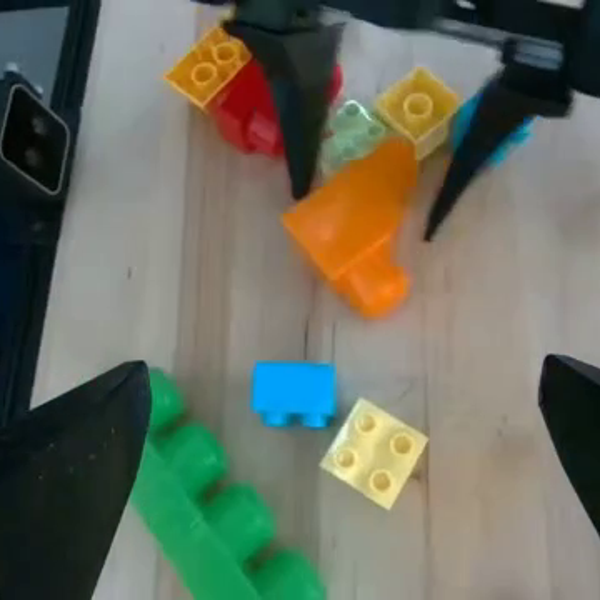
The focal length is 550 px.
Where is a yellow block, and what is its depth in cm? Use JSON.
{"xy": [374, 450], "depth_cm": 21.2}
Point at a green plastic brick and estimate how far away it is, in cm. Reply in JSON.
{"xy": [212, 525], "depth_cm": 20.5}
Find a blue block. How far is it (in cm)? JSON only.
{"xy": [294, 385], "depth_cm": 21.2}
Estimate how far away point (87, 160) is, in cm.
29.6
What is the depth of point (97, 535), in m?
0.085
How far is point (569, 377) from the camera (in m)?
0.098
